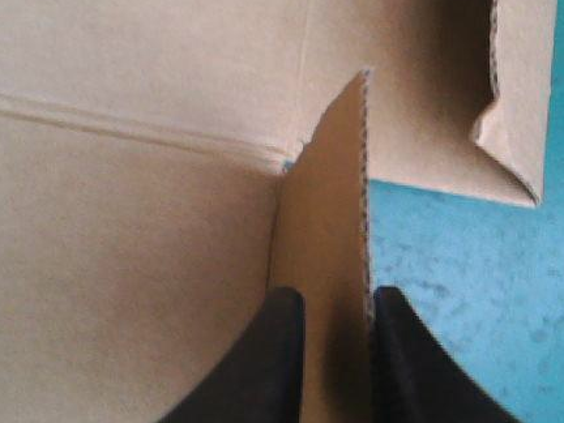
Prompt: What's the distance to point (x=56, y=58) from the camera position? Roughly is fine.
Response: Roughly 7 inches.

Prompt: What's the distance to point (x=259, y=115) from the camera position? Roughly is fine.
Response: Roughly 8 inches.

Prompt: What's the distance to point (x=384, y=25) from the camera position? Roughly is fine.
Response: Roughly 8 inches.

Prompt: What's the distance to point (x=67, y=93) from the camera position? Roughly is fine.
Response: Roughly 7 inches.

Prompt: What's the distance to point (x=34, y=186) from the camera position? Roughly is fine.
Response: Roughly 7 inches.

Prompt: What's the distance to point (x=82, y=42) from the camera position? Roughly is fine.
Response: Roughly 7 inches.

